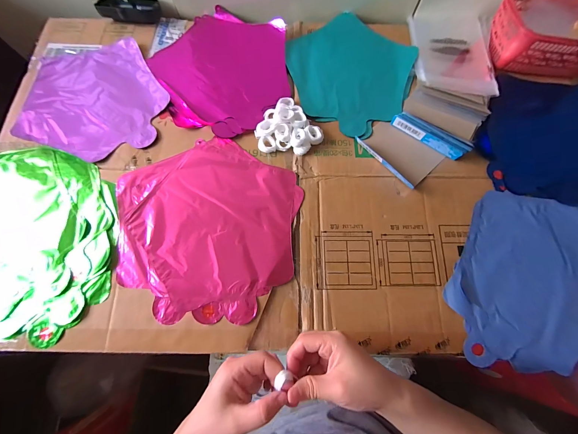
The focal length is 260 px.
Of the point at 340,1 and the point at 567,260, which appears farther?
the point at 340,1

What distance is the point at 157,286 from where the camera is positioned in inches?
13.46

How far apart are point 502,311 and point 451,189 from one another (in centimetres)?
18.1

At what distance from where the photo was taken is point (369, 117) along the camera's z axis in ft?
1.400

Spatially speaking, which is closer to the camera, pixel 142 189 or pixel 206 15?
pixel 142 189

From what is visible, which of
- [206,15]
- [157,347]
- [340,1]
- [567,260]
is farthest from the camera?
[340,1]

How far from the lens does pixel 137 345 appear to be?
12.87 inches

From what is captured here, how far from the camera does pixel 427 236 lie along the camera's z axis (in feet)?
1.226

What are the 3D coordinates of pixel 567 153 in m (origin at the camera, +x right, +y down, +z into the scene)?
(0.562, -0.128, 0.517)

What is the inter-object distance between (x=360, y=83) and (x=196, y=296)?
43.4 cm

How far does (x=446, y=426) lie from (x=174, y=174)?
1.482 feet

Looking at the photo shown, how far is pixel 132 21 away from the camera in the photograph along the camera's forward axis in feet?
1.621

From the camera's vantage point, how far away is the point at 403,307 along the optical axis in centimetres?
34.8

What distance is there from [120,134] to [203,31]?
260 millimetres

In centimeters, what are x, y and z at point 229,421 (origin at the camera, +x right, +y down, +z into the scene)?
(-5.4, 18.4, 22.9)

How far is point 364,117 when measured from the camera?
426 millimetres

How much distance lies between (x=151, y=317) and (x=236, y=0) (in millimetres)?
685

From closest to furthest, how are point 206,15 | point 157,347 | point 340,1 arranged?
1. point 157,347
2. point 206,15
3. point 340,1

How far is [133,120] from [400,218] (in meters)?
0.455

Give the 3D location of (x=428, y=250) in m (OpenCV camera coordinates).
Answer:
(0.202, 0.049, 0.368)

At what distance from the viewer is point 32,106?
0.434 meters

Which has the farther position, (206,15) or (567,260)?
(206,15)

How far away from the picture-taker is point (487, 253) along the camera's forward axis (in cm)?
36.7
